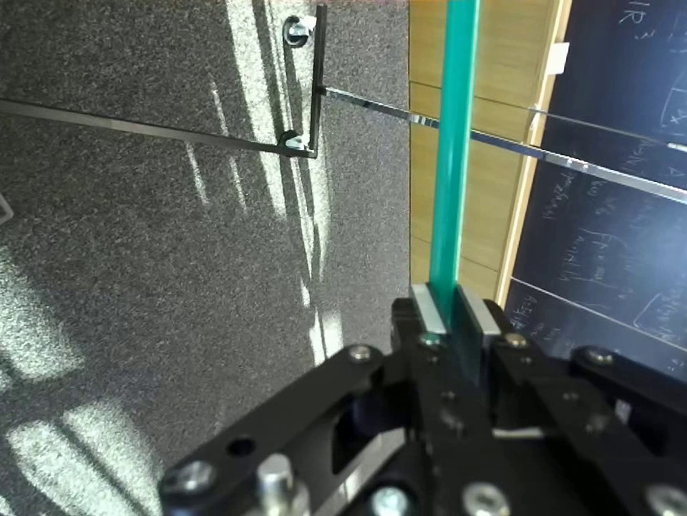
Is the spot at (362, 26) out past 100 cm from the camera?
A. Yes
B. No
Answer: A. Yes
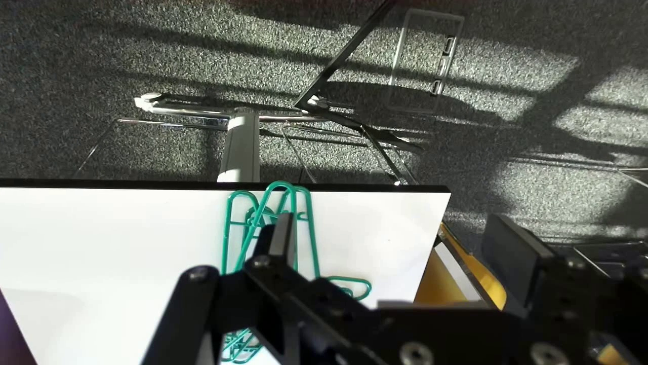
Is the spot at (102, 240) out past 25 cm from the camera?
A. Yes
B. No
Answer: A. Yes
